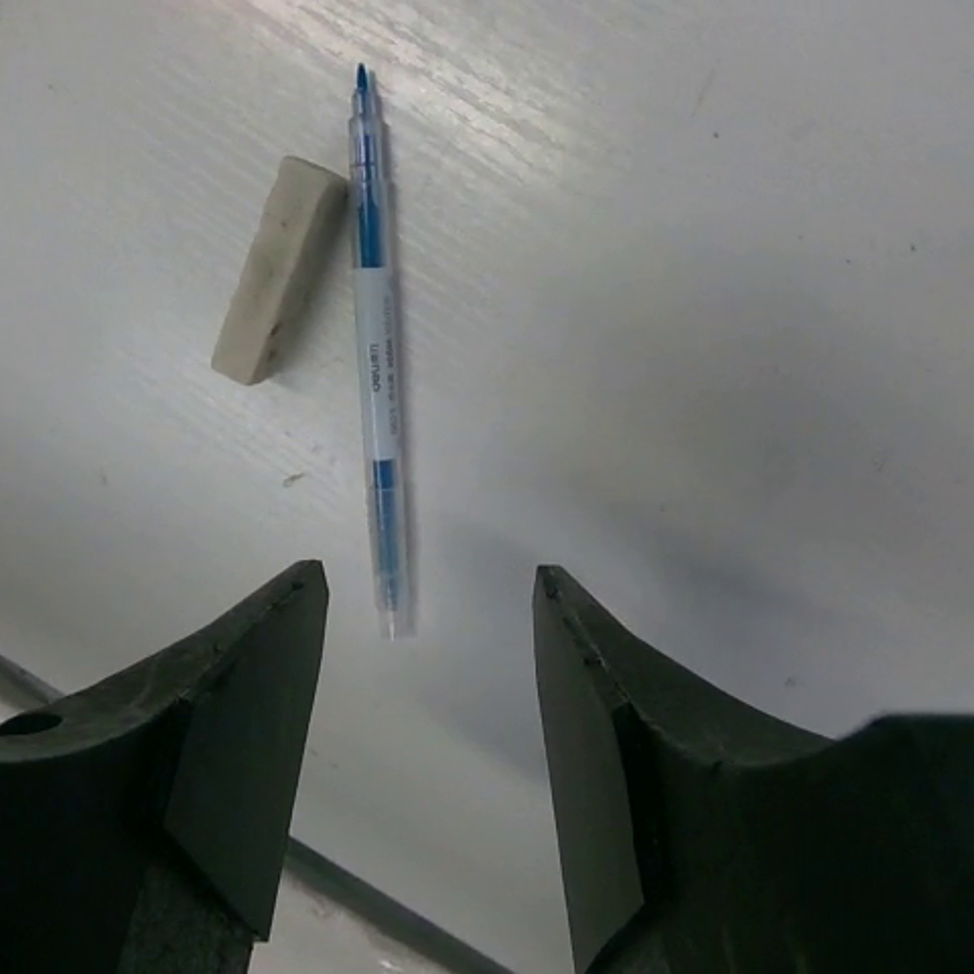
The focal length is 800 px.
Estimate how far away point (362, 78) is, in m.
0.18
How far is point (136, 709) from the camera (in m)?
0.08
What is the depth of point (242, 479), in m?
0.22
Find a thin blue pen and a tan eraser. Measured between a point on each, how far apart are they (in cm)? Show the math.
Thin blue pen: at (372, 234), depth ≈ 19.2 cm
Tan eraser: at (291, 244), depth ≈ 18.3 cm
Difference in the image plane ≈ 1.8 cm
Depth difference = 19.2 - 18.3 = 0.9 cm
Distance = √(difference in the image plane² + depth difference²) = √(1.8² + 0.9²) = 2.0 cm
